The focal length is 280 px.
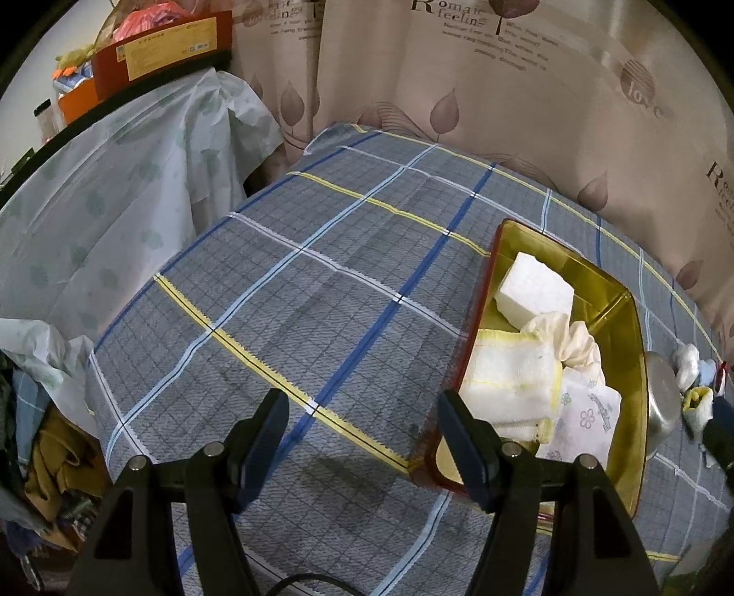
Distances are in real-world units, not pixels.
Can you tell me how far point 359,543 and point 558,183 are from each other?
52.2cm

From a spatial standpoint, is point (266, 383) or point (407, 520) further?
point (266, 383)

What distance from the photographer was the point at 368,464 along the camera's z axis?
0.505 feet

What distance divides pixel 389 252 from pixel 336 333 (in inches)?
3.86

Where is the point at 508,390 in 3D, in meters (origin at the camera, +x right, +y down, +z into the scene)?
(0.091, 0.047, 0.153)

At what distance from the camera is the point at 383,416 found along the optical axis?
17.2 centimetres

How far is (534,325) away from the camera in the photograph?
0.185 m

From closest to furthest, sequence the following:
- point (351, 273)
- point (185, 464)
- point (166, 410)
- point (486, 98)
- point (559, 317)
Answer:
point (185, 464) < point (166, 410) < point (559, 317) < point (351, 273) < point (486, 98)

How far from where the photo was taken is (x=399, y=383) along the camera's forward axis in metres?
0.186

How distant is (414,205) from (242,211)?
7.72 inches

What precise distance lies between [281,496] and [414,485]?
80 mm

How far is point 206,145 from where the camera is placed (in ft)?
1.626

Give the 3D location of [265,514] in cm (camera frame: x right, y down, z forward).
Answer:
(-5.8, 11.9, 13.0)

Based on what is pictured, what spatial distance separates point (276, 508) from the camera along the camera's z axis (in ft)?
0.436

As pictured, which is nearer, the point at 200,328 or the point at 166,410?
the point at 166,410

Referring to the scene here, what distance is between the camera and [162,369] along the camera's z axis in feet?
0.570

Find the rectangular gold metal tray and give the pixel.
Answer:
(626, 321)

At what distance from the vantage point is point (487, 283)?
18.1 centimetres

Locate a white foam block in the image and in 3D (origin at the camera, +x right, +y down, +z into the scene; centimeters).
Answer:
[535, 289], at (14.7, -2.2, 20.6)
